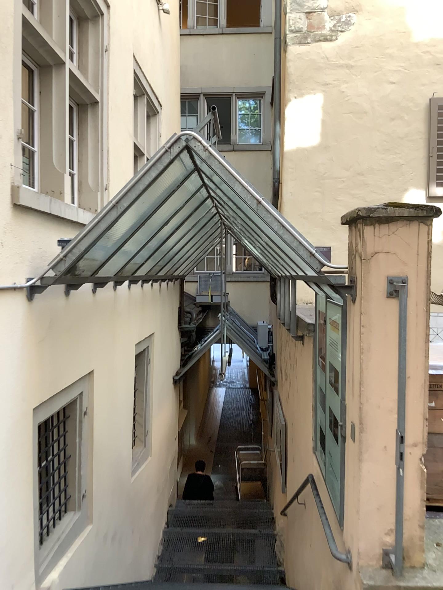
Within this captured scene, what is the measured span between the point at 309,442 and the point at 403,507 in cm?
185

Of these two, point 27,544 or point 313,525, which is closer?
point 27,544

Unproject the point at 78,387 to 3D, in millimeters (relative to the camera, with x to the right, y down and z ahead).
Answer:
(-1069, 698, 3686)

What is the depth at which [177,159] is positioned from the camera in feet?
9.96

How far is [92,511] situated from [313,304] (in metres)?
2.65

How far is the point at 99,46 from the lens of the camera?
4.70 m

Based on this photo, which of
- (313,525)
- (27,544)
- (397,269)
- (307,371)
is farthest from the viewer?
(307,371)

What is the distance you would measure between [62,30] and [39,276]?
204cm

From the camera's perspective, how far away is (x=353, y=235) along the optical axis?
242 cm

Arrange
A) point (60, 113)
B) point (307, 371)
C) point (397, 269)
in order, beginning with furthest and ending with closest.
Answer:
point (307, 371) → point (60, 113) → point (397, 269)

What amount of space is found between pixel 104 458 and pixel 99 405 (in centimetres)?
59

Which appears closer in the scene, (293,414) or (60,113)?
(60,113)

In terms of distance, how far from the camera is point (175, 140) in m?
2.80

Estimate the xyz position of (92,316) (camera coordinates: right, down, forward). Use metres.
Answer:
(-1.07, 0.19, 4.09)

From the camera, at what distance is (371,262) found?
2.41m

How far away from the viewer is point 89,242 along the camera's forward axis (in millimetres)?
2922

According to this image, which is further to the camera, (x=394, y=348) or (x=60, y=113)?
(x=60, y=113)

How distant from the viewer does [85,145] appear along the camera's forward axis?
437 centimetres

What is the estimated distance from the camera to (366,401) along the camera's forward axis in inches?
97.1

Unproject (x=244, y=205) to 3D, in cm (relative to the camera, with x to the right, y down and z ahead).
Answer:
(13, -52, 295)

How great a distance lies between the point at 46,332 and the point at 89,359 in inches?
37.6

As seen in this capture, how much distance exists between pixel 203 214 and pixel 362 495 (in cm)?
269

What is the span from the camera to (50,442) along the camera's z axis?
12.2 ft
